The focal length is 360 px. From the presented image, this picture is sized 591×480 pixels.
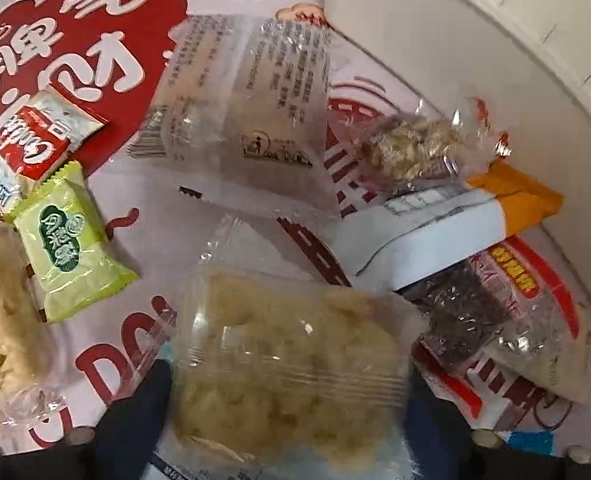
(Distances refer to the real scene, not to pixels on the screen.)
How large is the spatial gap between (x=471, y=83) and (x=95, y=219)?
203mm

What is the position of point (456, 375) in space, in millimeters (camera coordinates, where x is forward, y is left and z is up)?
(123, -64, -52)

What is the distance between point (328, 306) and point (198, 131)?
0.280ft

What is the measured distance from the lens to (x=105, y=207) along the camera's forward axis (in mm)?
160

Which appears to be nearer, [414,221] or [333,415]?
[333,415]

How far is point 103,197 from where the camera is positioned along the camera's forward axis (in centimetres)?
16.2

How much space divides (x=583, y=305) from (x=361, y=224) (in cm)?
16.7

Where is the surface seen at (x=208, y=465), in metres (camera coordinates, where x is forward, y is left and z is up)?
(0.099, 0.029, -0.075)

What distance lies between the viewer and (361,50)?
216 millimetres

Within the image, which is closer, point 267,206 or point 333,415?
point 333,415

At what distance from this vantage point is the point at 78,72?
19.0 centimetres

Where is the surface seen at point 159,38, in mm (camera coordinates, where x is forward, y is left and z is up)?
(204, 91, 141)

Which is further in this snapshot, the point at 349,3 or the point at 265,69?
the point at 349,3

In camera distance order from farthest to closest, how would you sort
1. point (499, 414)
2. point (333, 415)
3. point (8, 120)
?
1. point (8, 120)
2. point (499, 414)
3. point (333, 415)

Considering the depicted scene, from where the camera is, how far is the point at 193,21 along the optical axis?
0.498 feet

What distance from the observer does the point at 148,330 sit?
14.4 cm

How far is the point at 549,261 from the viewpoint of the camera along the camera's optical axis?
0.589 feet

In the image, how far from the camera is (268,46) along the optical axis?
0.147 metres

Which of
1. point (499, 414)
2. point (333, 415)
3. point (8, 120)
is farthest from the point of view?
point (8, 120)

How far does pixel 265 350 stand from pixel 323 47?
14.2cm

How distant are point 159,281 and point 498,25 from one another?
19.9 cm

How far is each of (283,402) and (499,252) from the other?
11.9 centimetres

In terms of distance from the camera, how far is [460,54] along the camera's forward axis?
15.6cm
